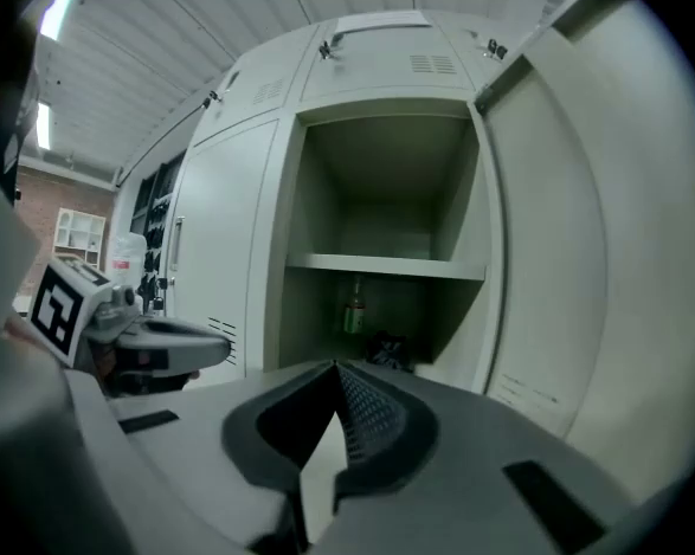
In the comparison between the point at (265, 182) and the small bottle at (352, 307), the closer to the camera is the point at (265, 182).
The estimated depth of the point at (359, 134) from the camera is 240 millimetres.
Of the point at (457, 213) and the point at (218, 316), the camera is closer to the point at (218, 316).
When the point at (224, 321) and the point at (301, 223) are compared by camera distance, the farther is the point at (301, 223).
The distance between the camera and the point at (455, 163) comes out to 277 millimetres.
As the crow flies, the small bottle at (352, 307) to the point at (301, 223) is 305 millimetres.
